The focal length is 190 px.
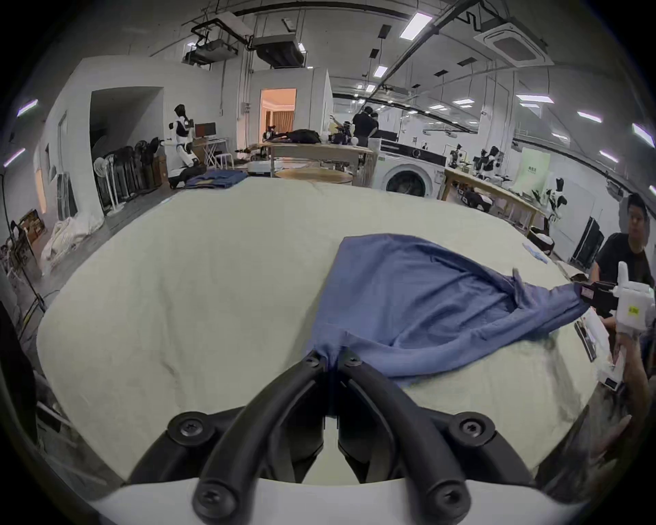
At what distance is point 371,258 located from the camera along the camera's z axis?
0.365 meters

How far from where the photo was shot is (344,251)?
0.386 m

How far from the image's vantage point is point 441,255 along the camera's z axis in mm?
398

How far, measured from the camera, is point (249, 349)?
0.211 meters

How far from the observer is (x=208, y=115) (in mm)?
3701

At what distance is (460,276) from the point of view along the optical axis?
0.351 metres

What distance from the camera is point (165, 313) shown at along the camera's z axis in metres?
0.223

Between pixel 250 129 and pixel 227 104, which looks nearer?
pixel 227 104

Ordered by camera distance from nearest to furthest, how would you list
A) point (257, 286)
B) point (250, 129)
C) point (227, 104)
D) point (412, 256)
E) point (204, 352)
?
point (204, 352) < point (257, 286) < point (412, 256) < point (227, 104) < point (250, 129)

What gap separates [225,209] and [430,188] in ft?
5.017

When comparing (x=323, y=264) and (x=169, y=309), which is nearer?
(x=169, y=309)

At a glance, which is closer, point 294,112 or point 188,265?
point 188,265

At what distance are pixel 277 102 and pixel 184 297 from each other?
23.404 feet

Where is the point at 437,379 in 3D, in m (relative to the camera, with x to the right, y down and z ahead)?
(0.114, 0.121, 0.158)

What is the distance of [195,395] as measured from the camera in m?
0.149

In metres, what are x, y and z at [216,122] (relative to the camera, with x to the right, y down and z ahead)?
(-3.224, -4.078, 4.054)

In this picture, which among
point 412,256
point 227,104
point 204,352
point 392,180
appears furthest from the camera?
point 227,104

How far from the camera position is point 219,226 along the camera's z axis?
44.6 centimetres

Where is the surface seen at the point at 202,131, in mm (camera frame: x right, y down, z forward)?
(-3060, -3221, 3378)

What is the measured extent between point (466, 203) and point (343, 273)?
4.758 metres

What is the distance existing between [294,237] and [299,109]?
6.227 metres

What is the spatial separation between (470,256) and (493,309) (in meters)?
0.251

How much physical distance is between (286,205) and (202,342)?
489 millimetres
